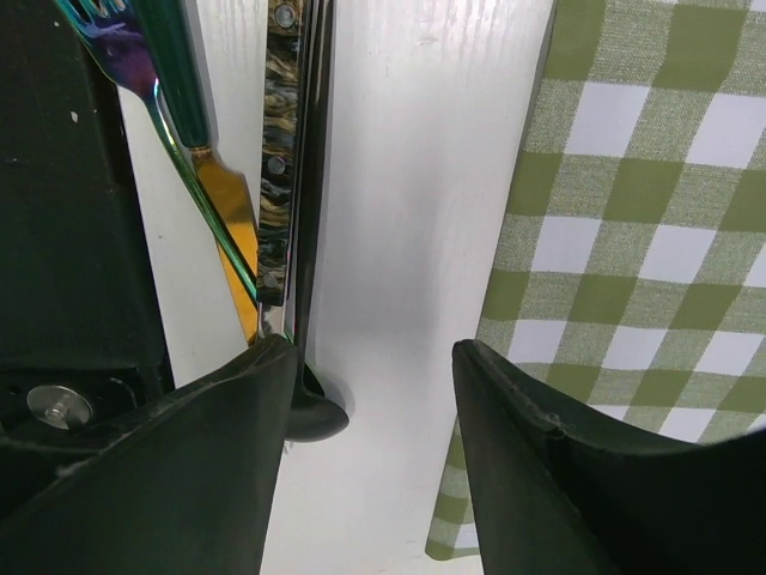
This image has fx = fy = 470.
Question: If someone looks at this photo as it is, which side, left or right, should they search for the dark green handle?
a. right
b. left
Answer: b

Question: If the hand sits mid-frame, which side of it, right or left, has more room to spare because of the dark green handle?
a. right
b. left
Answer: a

